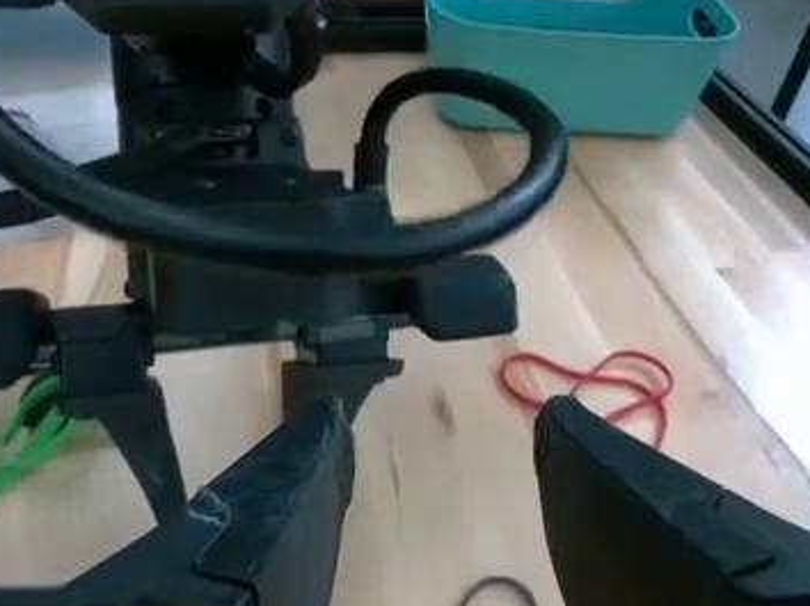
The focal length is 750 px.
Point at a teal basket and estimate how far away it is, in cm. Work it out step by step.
Position in the image: (573, 42)
Endpoints: (426, 36), (722, 57)
Apparent size = √((722 - 426)² + (57 - 36)²) = 297 px
Physical size ≈ 18.9 cm
Depth = focal length × physical size / apparent size = 750 × 18.9 / 297 = 47.7 cm
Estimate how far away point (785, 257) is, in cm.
42.9
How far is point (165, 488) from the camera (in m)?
0.23
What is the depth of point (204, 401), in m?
0.33
